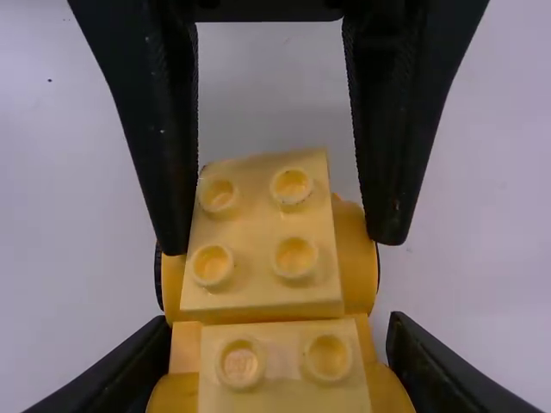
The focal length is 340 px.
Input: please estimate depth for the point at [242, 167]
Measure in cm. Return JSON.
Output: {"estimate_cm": 8.4}
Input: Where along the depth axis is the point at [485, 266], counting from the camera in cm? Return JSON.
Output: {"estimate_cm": 12.3}
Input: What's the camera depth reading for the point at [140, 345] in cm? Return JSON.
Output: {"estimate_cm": 7.7}
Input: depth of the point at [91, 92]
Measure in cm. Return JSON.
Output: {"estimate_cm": 16.1}
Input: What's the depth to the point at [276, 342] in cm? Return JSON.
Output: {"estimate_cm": 6.5}
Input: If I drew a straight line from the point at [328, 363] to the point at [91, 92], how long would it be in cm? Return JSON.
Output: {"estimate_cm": 16.3}
